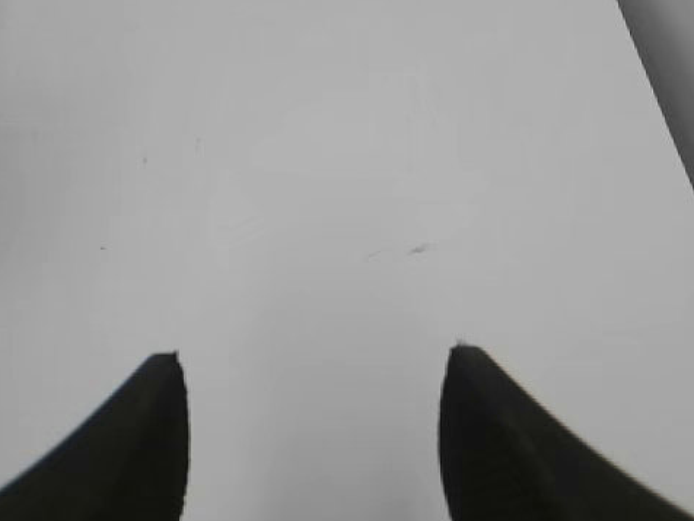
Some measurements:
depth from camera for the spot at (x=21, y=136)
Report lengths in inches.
16.7 inches
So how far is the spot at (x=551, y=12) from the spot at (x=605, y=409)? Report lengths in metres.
0.300 metres
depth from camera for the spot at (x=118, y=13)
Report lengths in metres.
0.488 metres
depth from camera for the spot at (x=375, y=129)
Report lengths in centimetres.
45.0 centimetres
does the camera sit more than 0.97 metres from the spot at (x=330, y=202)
no
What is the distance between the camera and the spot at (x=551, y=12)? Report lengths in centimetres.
52.3 centimetres
